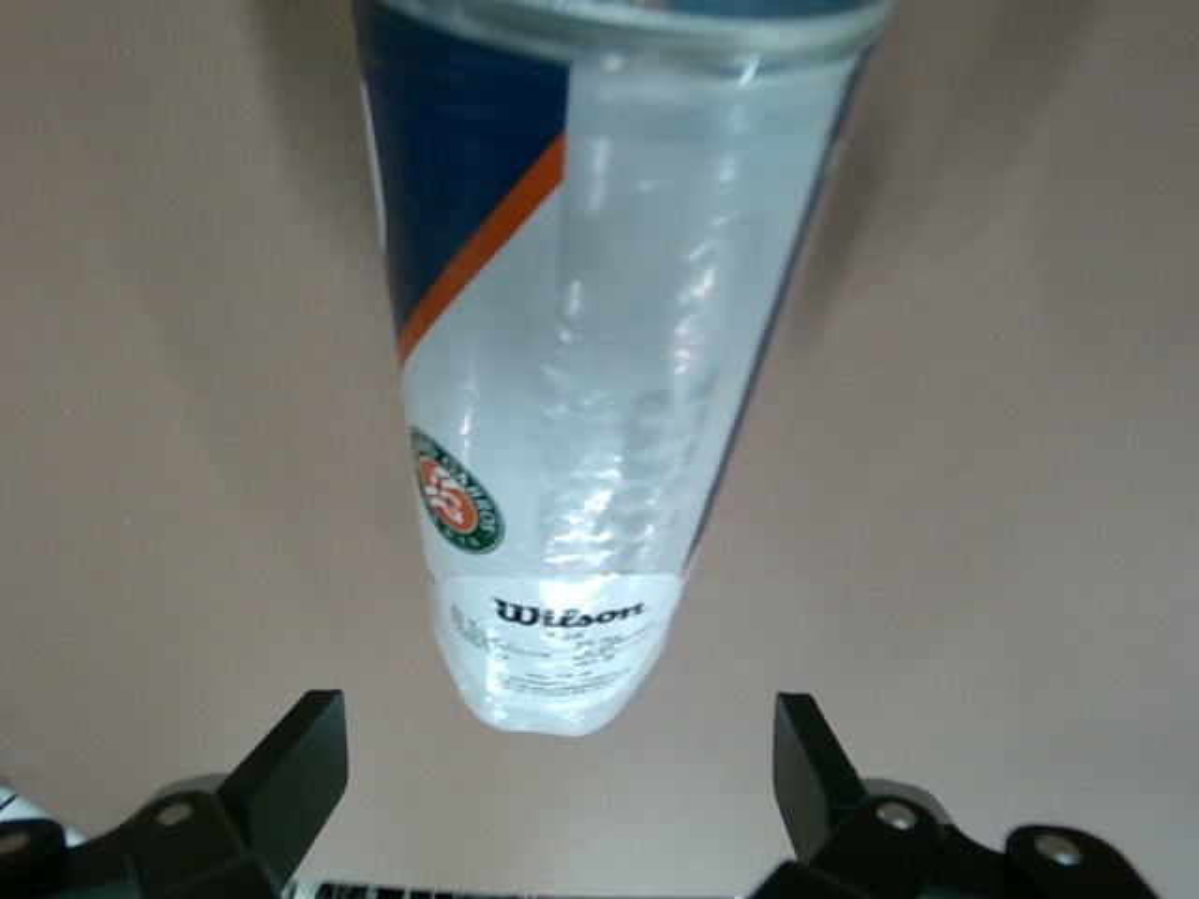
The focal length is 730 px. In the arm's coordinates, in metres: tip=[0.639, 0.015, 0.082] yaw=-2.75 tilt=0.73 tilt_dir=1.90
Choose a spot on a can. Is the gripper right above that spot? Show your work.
Can: pixel (602, 169)
Going straight down, the gripper lands at: (566, 658)
Gap right in the image ≈ 0.011 m
Gap up in the image ≈ 0.123 m
Image right, in the arm's axes = (cos(yaw), sin(yaw)) = (cos(-2.75), sin(-2.75)) = (-0.924, -0.382)
Image up, in the arm's axes = (-sin(yaw), cos(yaw)) = (0.382, -0.924)
Move = gap right × image right + gap up × image up = 0.011 × (-0.924, -0.382) + 0.123 × (0.382, -0.924) = (0.037, -0.118) m
Goal = tip + move = (0.639, 0.015) + (0.037, -0.118) = (0.676, -0.103) m
Length of the move = √(0.037² + (-0.118)²) = 0.124 m
Lined up (within 0.02 m)? 0.124 ≥ 0.02, so no
